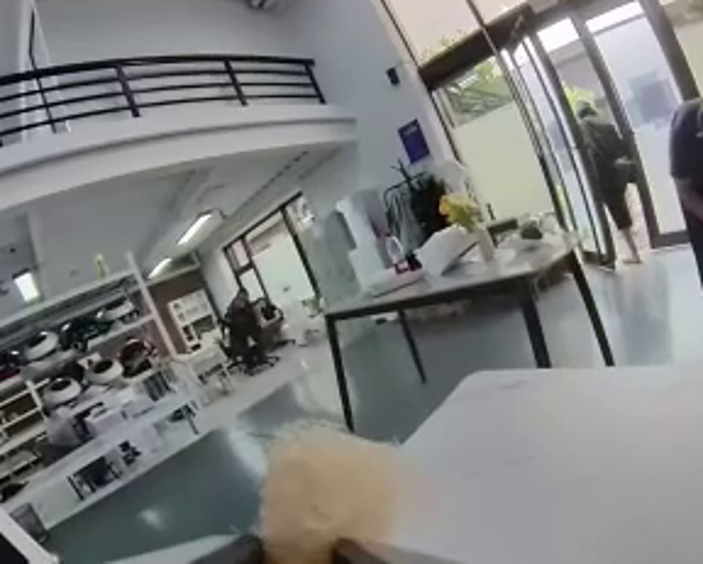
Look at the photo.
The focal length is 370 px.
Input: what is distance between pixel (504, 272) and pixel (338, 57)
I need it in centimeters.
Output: ~469.8 cm
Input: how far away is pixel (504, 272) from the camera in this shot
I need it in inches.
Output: Roughly 48.1 in.
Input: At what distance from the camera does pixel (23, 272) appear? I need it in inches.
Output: That's 137.3 in.
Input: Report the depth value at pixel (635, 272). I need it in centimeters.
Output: That's 317.6 cm.
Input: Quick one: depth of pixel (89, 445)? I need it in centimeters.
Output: 252.0 cm, roughly.
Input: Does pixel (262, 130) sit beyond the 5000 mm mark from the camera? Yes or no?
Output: No.
